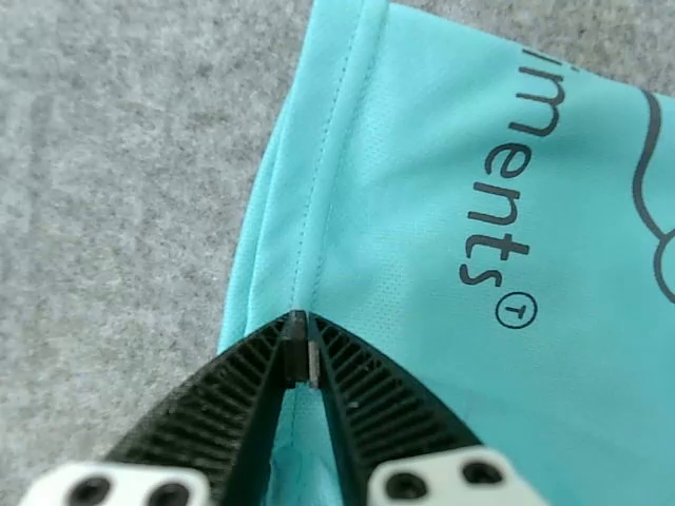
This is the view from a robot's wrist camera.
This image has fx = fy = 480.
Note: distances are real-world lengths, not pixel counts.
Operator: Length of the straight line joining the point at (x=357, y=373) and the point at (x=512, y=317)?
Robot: Roughly 6.0cm
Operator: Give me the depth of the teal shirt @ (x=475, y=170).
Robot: Roughly 13.6cm
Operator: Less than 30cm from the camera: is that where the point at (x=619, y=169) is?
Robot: Yes
